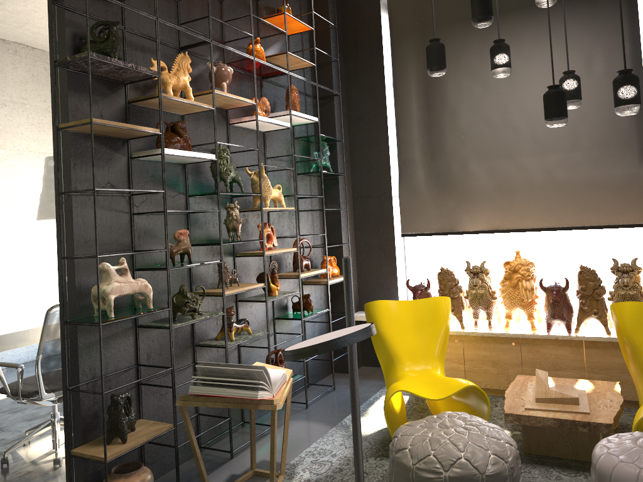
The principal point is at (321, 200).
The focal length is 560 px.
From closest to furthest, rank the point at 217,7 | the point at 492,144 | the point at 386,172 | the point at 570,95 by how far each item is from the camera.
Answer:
the point at 570,95 < the point at 217,7 < the point at 492,144 < the point at 386,172

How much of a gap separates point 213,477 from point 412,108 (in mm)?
3673

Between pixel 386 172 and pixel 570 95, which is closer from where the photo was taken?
pixel 570 95

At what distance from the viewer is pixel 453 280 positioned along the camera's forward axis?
182 inches

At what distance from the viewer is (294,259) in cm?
470

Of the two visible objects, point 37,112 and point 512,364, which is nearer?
point 37,112

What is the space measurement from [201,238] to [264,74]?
5.08ft

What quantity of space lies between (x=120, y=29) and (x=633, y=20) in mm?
4017

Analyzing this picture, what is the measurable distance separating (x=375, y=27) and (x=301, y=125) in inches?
55.5

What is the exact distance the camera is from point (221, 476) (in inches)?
132

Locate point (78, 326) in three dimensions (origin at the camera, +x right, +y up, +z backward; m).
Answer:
(-1.29, -0.67, -2.95)

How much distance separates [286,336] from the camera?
4765mm

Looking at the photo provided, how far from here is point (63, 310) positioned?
287cm

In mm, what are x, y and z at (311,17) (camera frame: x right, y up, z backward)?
(-104, 1850, -5596)

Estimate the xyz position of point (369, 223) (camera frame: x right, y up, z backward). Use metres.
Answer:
(0.49, -0.23, -5.65)

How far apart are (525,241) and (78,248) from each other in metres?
3.93

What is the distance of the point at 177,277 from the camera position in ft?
11.9

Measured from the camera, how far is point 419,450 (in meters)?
2.78

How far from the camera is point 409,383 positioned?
12.2ft

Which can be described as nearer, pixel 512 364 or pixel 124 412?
pixel 124 412

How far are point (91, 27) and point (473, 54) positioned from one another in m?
3.45

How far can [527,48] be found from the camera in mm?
4964

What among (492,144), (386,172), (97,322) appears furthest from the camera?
(386,172)
